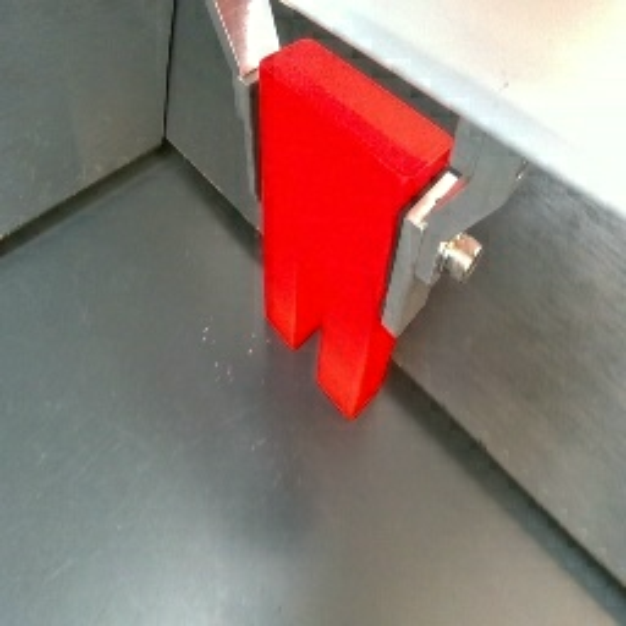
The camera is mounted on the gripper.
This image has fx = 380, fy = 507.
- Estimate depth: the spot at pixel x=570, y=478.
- 15.1 centimeters.
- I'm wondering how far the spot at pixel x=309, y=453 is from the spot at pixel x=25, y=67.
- 22.1 centimeters.
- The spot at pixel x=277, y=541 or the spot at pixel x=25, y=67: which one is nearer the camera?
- The spot at pixel x=277, y=541.
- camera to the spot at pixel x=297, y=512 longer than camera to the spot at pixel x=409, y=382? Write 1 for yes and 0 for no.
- 0
